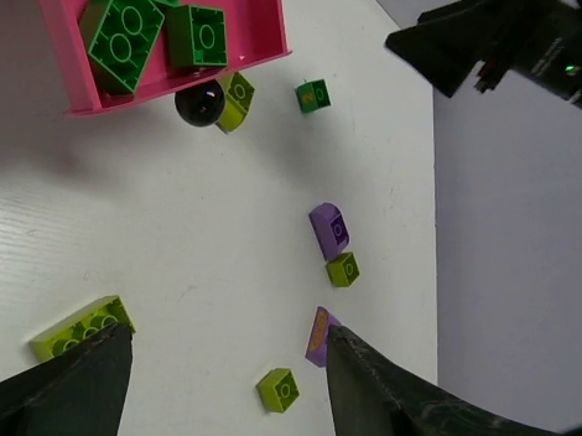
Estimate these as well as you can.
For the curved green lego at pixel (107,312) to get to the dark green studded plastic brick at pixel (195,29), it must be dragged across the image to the right.
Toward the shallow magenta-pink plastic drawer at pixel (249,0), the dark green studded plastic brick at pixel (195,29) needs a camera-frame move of 3.2 cm right, 4.4 cm up and 4.6 cm forward.
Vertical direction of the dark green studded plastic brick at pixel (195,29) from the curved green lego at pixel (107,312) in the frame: up
